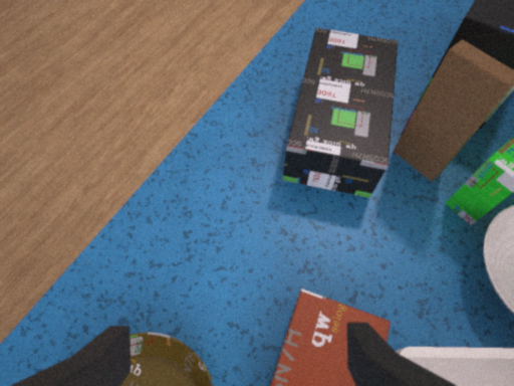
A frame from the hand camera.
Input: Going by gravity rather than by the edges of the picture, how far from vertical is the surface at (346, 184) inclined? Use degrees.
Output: 0
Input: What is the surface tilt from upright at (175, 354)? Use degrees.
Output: 35
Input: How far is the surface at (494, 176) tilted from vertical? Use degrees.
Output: 0
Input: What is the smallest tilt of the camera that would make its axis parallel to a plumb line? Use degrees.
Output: 29
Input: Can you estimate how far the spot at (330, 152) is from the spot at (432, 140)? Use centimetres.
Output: 9.2
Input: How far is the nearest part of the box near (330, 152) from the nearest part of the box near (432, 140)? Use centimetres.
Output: 1.7
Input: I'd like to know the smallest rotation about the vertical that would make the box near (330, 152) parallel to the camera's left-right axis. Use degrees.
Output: 77
